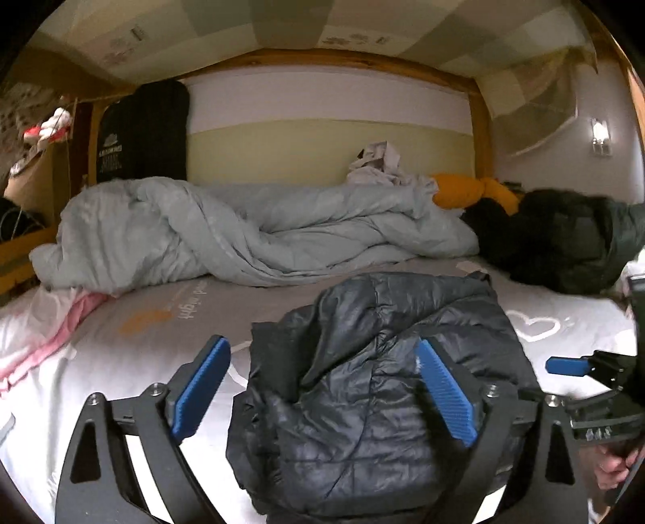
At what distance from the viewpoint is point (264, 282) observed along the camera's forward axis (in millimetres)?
589

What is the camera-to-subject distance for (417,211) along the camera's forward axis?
2.293ft

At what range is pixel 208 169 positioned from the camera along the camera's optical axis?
910 mm

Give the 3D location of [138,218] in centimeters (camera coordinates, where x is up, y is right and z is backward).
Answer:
(14.7, -52.6, -56.6)

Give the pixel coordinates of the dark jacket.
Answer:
[375, 387]

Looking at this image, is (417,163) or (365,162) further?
(417,163)

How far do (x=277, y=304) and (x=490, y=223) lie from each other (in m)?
0.79

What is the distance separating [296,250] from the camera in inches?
24.10

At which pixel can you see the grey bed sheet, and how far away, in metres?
(282, 298), 0.543 metres

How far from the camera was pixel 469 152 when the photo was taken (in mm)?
1065

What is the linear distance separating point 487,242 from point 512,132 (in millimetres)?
636

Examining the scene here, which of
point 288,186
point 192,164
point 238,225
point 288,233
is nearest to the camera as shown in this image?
point 238,225

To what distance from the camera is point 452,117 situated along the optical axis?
3.254 feet

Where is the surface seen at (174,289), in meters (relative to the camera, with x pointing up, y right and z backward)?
(-0.055, -0.396, -0.587)

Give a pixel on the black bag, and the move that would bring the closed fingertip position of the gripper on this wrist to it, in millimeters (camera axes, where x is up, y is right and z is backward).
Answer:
[141,133], offset (612, -760, -597)

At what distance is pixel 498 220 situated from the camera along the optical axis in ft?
2.35

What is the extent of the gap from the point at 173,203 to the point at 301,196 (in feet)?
1.22

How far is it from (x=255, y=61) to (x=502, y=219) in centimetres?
116.4

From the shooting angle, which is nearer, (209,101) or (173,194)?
(173,194)

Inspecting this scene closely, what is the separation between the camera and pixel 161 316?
1.483ft
